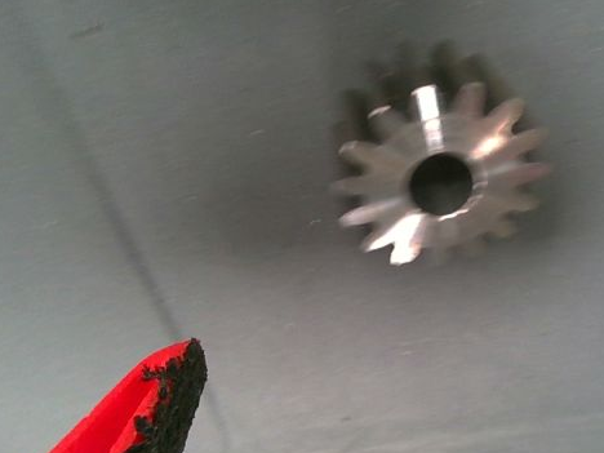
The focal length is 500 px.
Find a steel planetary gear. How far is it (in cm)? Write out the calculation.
Position in the image: (436, 187)
Edge pixels: (335, 183), (525, 159)
Apparent size = √((525 - 335)² + (183 - 159)²) = 192 px
Actual size ≈ 3.7 cm
Distance from the camera = focal length × actual size / apparent size = 500 × 3.7 / 192 = 9.6 cm
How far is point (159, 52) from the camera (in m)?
0.100
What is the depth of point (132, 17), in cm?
9.5
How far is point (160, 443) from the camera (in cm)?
7.6
